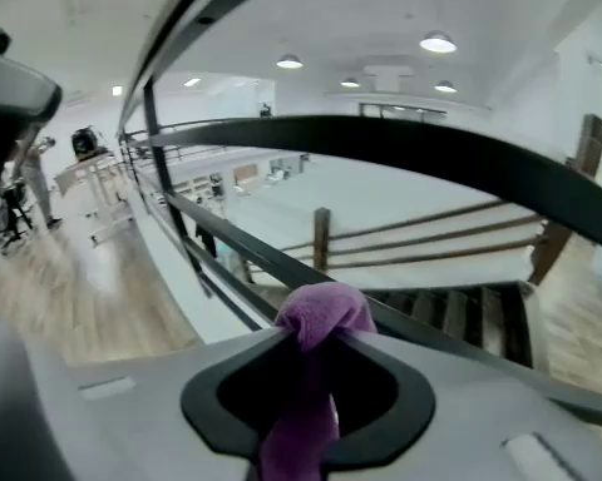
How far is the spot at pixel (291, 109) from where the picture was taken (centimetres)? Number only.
555
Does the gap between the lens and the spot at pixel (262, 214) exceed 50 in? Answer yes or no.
Yes.
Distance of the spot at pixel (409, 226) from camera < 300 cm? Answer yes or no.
Yes.
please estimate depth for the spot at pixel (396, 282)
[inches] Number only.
66
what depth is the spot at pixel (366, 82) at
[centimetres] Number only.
497
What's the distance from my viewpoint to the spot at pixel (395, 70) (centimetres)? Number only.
356
